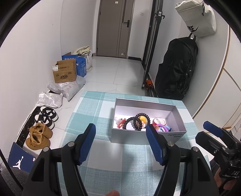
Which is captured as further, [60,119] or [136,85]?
[136,85]

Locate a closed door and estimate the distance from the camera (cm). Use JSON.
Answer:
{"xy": [114, 27], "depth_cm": 173.5}

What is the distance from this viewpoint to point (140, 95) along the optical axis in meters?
1.097

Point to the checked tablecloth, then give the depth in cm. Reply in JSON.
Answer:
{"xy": [96, 120], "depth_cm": 25.4}

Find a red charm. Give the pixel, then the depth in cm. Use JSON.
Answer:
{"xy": [120, 122], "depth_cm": 23.9}

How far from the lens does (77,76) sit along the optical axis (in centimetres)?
104.6

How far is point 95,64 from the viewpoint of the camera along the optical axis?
174.2 centimetres

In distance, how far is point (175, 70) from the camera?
1.402 ft

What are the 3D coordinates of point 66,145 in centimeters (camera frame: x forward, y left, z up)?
(6.9, 4.9, -3.9)

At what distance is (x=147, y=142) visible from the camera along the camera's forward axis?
0.202m

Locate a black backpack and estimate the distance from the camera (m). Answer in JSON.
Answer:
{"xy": [176, 67], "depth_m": 0.414}

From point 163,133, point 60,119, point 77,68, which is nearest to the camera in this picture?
point 163,133

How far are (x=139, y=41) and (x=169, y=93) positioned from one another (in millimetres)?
2081

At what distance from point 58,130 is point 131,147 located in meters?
0.687

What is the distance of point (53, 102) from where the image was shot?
742mm

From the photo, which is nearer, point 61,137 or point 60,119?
point 61,137

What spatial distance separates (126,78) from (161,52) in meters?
0.656

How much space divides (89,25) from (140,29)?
121.3cm

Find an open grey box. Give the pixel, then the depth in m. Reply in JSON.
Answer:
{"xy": [144, 102], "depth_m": 0.248}

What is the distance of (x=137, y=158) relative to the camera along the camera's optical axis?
0.184 metres

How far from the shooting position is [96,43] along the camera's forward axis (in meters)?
2.041

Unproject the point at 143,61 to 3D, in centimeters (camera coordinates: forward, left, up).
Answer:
(205.7, -57.3, 101.9)
